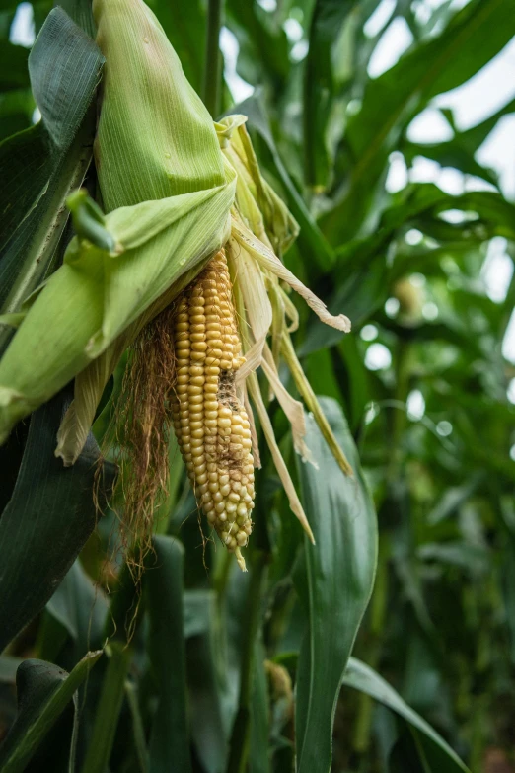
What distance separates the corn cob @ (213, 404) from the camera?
The camera is 19.3in from the corn cob @ (213, 404).
